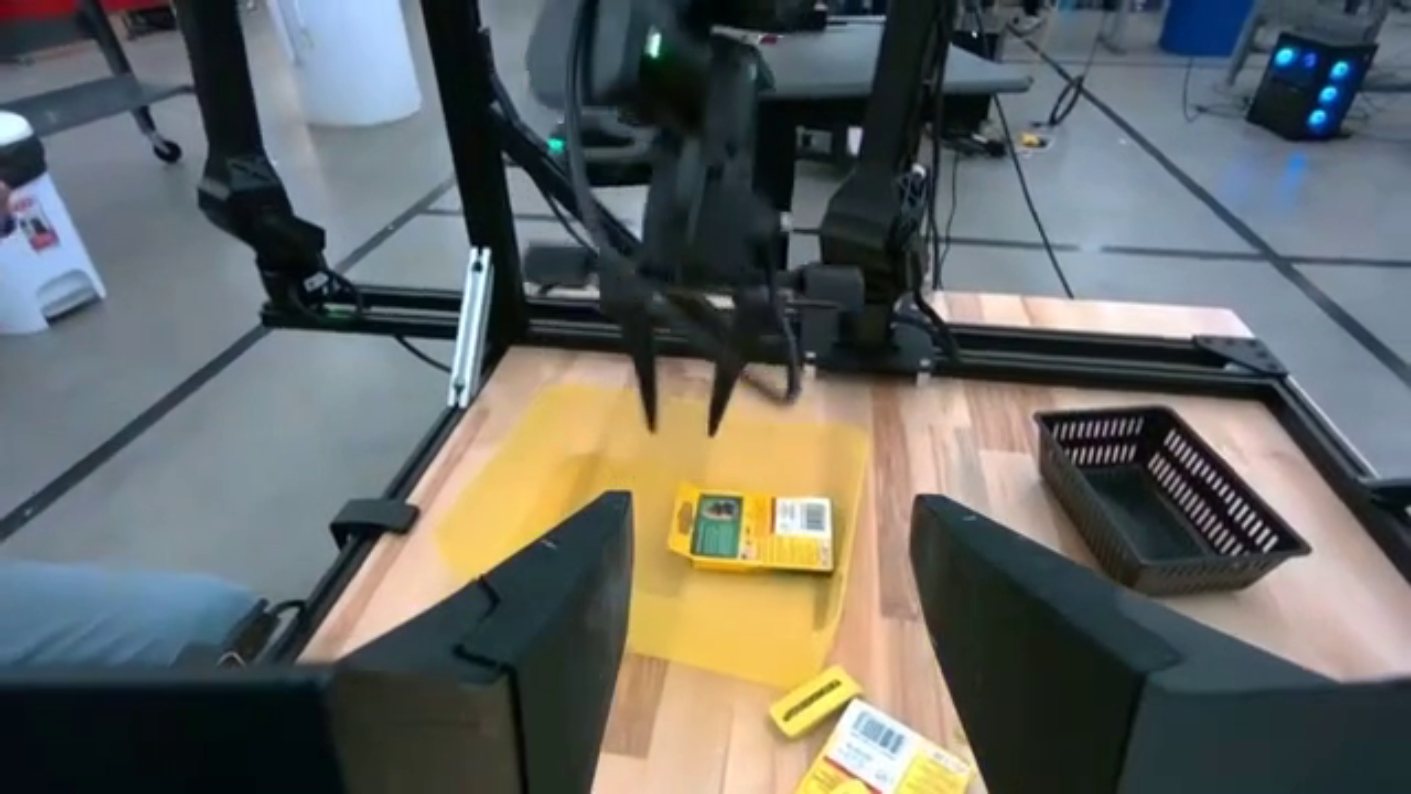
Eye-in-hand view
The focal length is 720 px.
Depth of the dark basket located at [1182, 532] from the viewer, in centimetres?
52.7cm.
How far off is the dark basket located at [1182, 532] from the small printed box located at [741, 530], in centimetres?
32.7cm.
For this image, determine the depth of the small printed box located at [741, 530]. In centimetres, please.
51.7cm.
